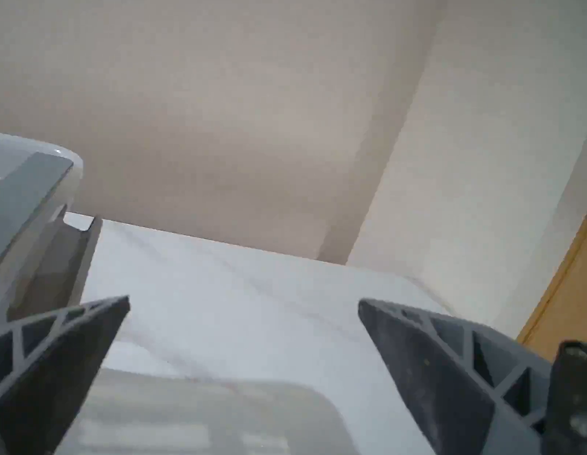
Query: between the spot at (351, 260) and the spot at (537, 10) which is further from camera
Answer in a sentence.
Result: Depth comparison of the spot at (351, 260) and the spot at (537, 10): the farther is the spot at (351, 260).
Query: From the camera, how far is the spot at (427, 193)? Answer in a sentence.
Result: From the viewpoint of this photo, the spot at (427, 193) is 96.0 cm away.
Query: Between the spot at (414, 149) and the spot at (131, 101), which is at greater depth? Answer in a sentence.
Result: Of the two, the spot at (414, 149) and the spot at (131, 101), the farther is the spot at (414, 149).
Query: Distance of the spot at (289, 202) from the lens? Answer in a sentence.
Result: The spot at (289, 202) lies at roughly 108.3 cm from the camera.
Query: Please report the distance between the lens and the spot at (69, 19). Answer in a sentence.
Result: The depth of the spot at (69, 19) is 70.0 cm.
